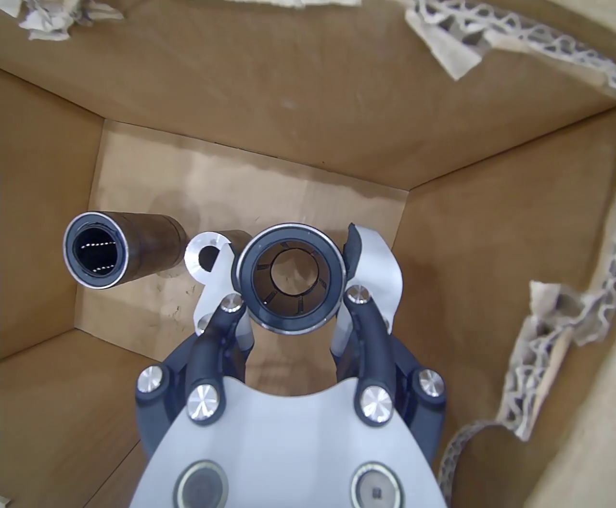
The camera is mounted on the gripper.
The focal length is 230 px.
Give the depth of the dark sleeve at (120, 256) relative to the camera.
approximately 140 mm
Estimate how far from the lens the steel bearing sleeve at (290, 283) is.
approximately 202 mm
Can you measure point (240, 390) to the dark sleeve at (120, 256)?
approximately 130 mm
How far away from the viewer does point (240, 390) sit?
approximately 62 mm
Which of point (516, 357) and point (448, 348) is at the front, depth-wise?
point (516, 357)
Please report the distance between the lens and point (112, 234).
approximately 140 mm
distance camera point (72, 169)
approximately 188 mm
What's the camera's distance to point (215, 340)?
approximately 76 mm
